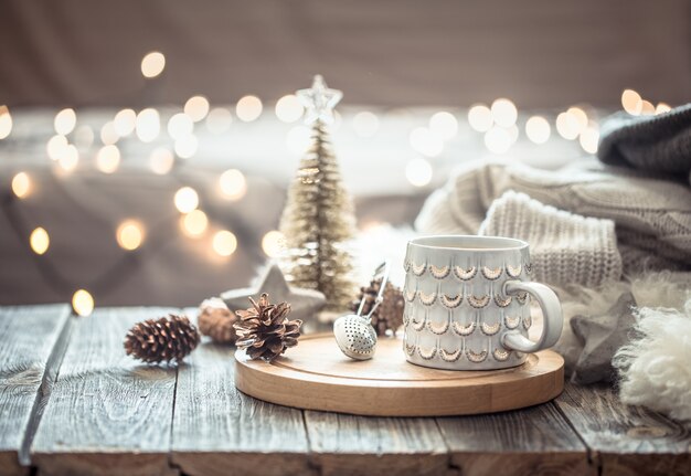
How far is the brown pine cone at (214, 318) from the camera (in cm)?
106.3
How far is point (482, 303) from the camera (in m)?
0.814
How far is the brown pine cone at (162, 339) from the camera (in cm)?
95.8
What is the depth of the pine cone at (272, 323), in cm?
86.3
